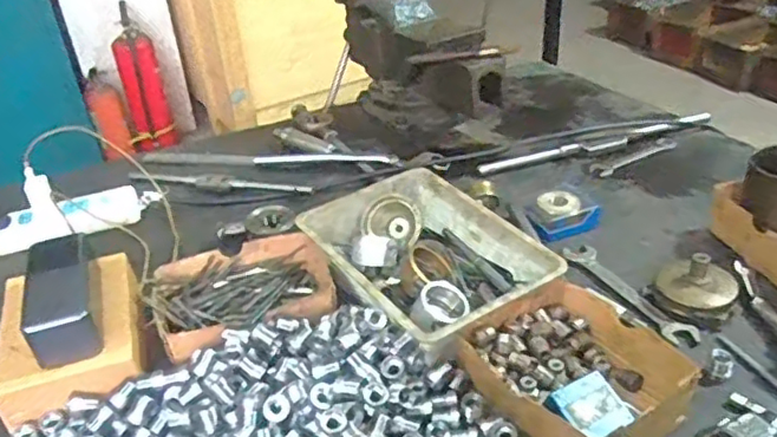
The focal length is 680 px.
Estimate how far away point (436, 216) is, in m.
0.665
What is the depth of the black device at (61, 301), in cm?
61.2
